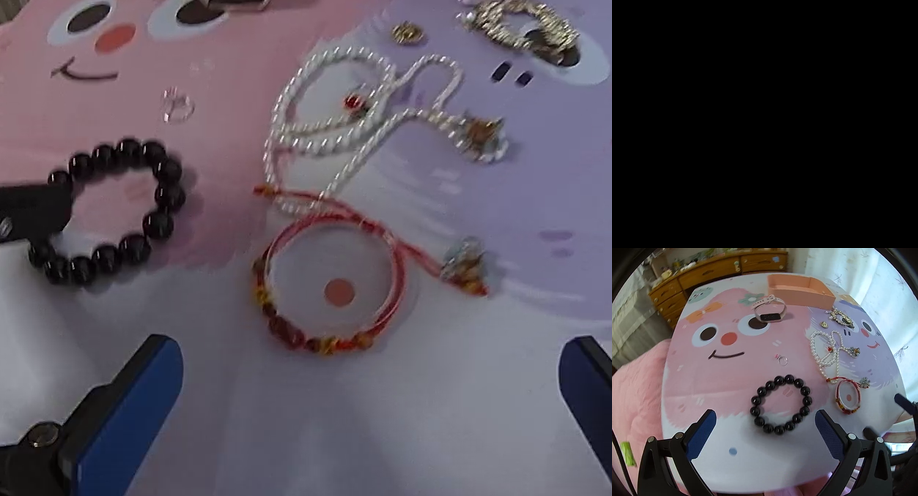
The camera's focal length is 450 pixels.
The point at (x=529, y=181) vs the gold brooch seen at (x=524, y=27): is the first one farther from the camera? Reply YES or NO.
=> NO
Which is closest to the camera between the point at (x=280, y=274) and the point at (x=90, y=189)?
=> the point at (x=280, y=274)
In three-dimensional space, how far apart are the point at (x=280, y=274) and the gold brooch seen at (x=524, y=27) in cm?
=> 23.2cm
